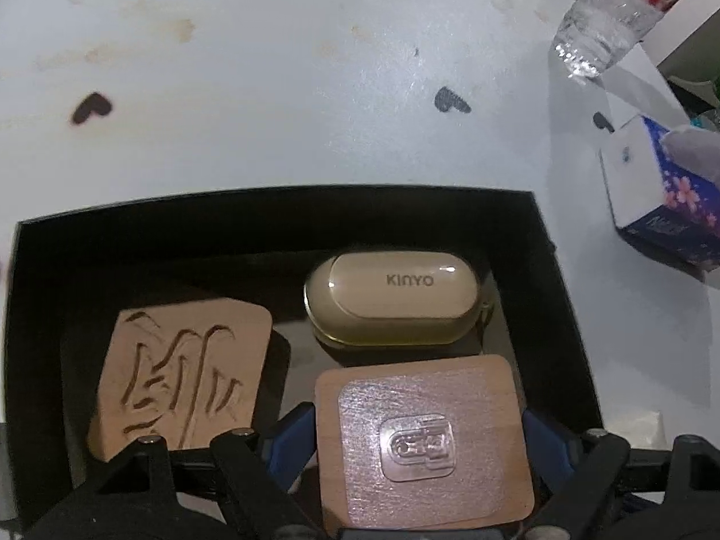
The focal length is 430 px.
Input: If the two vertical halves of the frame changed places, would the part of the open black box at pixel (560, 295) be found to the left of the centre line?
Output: Yes
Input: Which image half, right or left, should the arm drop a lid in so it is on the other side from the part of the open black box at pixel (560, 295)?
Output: Left
